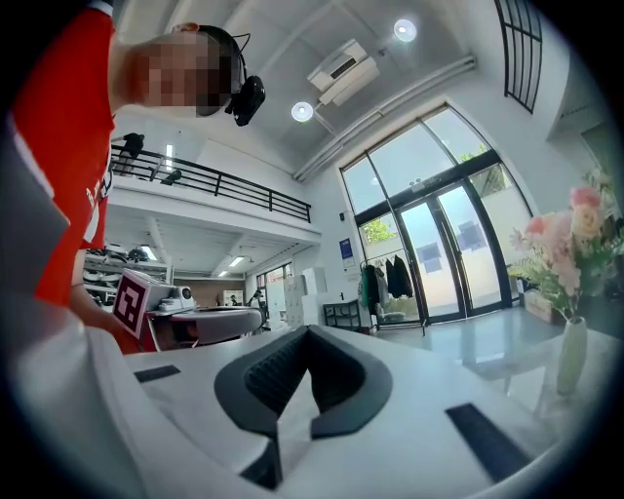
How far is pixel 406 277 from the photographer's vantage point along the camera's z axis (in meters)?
2.367

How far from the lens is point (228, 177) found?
2804 mm

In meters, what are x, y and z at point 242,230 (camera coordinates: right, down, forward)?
(-1.328, -0.343, 2.703)

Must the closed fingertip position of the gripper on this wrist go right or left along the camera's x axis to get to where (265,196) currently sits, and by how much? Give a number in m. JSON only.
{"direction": "left", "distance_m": 1.087}

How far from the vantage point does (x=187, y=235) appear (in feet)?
9.389

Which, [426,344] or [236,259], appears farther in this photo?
[236,259]

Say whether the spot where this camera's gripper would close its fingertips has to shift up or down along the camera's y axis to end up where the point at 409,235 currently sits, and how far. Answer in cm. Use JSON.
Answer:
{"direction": "up", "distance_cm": 32.0}

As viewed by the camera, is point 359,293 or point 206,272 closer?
point 359,293

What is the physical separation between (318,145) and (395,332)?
560.1cm

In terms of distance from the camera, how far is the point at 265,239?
12.483ft

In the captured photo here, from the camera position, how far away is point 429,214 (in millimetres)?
2465

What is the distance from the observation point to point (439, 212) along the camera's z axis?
2.311 m

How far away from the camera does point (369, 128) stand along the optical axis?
10.117 feet

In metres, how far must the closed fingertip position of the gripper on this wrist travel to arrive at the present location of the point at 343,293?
3.339

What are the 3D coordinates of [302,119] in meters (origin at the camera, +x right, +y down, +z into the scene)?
(-0.184, -3.084, 2.851)

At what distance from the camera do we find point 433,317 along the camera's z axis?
2.135m

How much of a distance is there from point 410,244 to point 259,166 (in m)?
4.212

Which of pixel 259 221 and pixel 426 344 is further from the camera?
pixel 259 221

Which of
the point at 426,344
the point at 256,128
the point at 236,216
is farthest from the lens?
the point at 256,128

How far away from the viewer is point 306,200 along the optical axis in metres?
4.472

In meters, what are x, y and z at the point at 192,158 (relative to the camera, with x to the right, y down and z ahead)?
(-2.738, -2.088, 2.549)

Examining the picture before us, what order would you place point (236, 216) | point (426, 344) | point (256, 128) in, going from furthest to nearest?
point (256, 128) → point (236, 216) → point (426, 344)

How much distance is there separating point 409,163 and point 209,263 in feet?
22.586

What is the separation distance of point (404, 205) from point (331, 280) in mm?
2384

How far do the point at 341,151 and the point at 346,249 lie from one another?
285.0cm

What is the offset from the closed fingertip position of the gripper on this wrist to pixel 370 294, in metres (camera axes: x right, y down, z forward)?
(1.130, 0.830, 2.484)

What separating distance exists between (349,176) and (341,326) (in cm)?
391.5
